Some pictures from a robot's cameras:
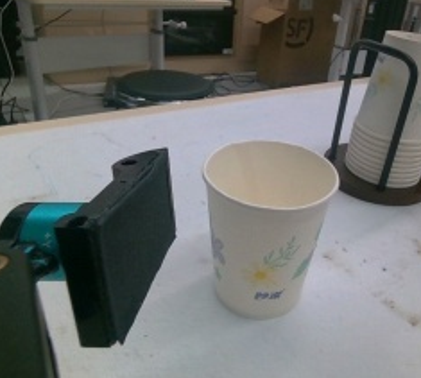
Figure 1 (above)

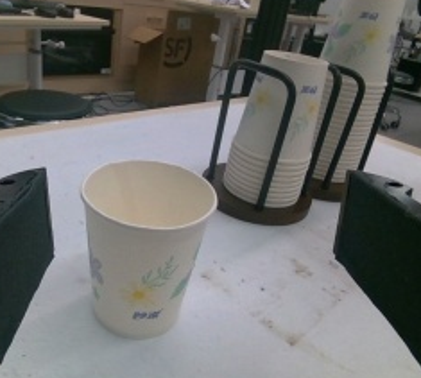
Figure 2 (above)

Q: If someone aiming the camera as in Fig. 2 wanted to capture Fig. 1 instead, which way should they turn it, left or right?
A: left
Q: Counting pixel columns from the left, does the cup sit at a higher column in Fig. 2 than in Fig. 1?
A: no
